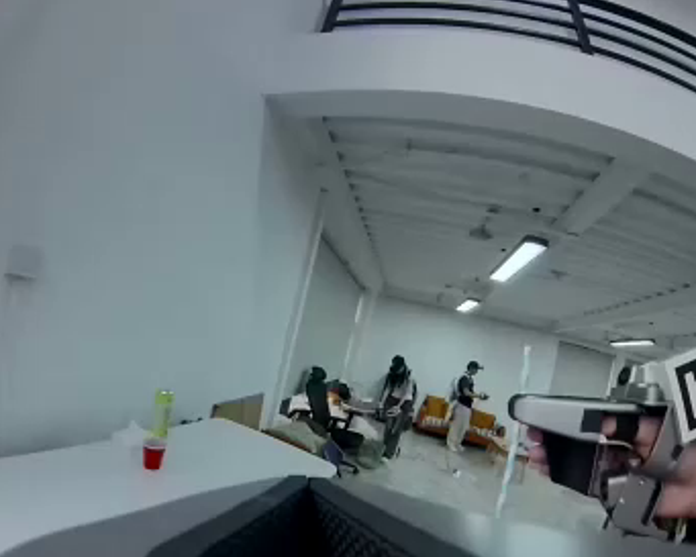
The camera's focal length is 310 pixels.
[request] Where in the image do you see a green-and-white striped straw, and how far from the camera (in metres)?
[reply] Can't see any green-and-white striped straw
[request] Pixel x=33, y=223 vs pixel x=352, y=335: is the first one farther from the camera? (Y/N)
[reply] N
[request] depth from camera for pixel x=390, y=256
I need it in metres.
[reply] 4.54 m
